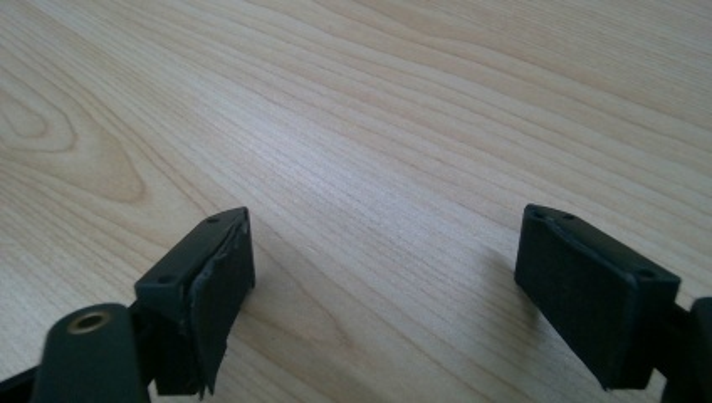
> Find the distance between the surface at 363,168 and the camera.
Roughly 12.3 cm from the viewpoint.
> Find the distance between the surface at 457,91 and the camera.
Roughly 14.1 cm from the viewpoint.
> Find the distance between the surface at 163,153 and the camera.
Roughly 12.6 cm from the viewpoint.
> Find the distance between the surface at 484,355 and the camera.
Roughly 9.5 cm from the viewpoint.
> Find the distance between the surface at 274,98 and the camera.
Roughly 13.9 cm from the viewpoint.
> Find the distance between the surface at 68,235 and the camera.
Roughly 11.1 cm from the viewpoint.
